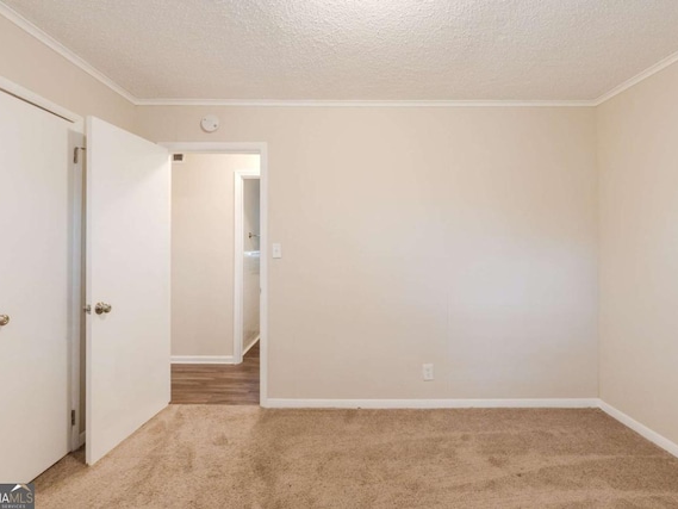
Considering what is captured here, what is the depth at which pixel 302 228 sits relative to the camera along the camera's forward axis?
276cm

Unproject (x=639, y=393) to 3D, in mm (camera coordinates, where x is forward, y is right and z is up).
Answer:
(2393, 2037, -946)

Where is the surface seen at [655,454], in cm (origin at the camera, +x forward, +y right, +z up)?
(213, 191, -121)

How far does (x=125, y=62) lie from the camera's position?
87.2 inches

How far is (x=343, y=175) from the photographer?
2.76m

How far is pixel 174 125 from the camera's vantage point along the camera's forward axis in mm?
2779

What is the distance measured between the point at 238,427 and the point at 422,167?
7.67 feet

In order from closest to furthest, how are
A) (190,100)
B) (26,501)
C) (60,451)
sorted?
(26,501), (60,451), (190,100)

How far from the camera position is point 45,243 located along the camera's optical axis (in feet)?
6.28

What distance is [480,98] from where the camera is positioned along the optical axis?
2678 mm

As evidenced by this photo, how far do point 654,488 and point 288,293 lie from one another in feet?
7.93

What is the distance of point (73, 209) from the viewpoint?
2.10 metres

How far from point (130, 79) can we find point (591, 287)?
147 inches

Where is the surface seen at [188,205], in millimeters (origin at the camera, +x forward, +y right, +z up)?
(3919, -1665, 541)

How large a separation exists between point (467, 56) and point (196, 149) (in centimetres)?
205

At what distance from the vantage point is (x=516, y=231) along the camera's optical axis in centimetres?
275

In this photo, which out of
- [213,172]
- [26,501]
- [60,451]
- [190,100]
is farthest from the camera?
[213,172]

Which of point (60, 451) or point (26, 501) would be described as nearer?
point (26, 501)

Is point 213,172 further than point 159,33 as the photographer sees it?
Yes

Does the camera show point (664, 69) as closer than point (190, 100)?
Yes

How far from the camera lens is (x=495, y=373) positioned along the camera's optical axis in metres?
2.77

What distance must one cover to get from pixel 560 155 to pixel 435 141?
38.5 inches

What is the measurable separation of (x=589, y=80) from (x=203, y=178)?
11.7ft
